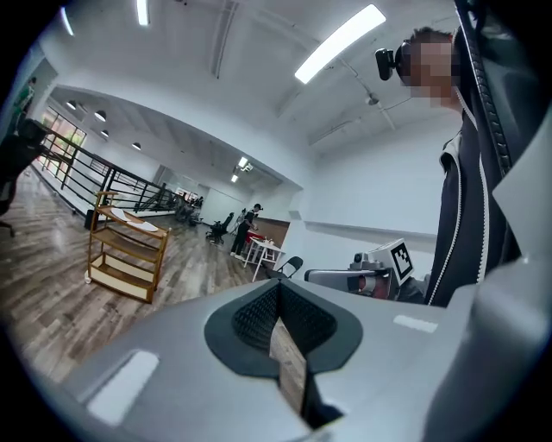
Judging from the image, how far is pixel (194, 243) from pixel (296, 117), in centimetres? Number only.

375.3

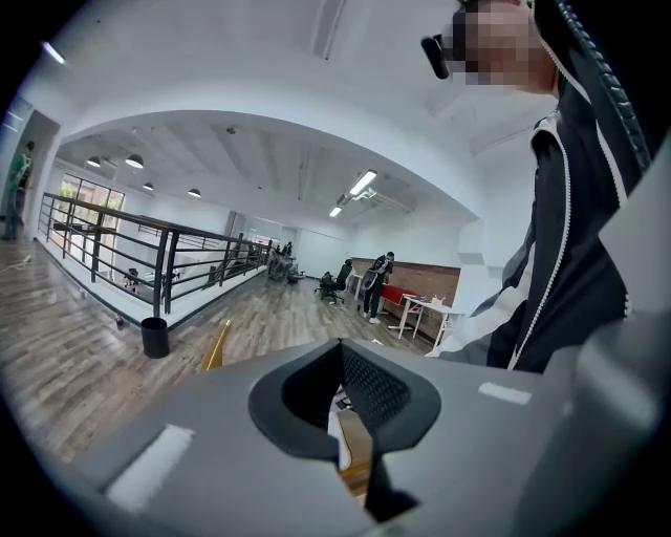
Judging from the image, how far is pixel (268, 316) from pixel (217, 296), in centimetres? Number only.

87.7

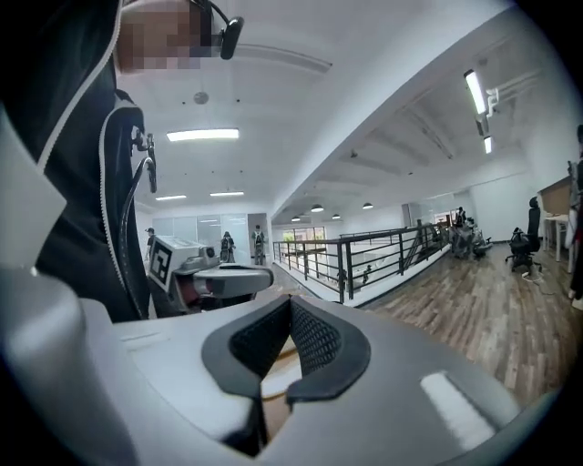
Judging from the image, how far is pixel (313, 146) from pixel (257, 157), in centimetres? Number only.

224.6

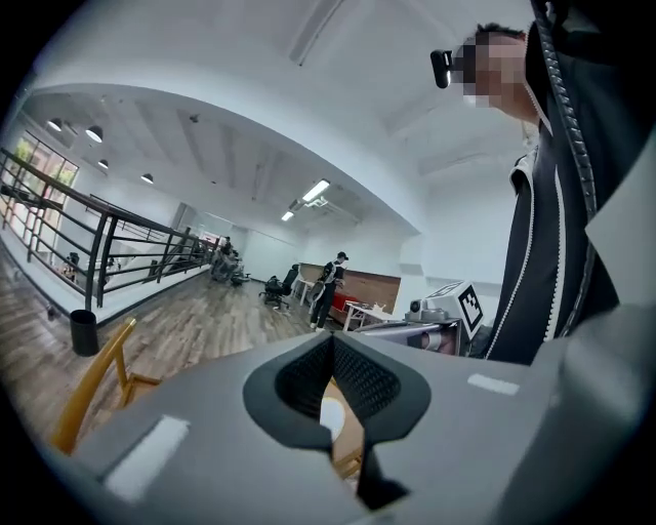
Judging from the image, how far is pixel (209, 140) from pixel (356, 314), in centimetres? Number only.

547.4

